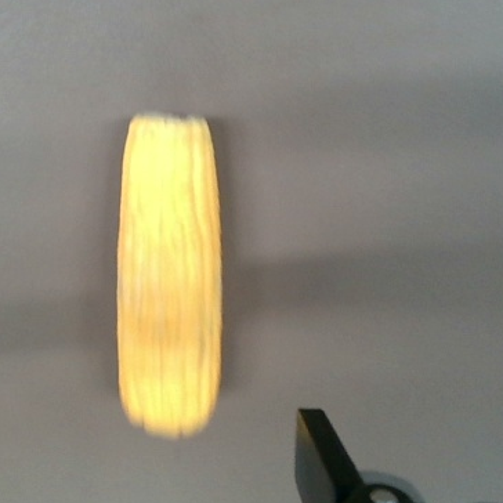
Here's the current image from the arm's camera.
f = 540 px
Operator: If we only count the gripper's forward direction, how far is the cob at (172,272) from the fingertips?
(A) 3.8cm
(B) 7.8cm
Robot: (B) 7.8cm
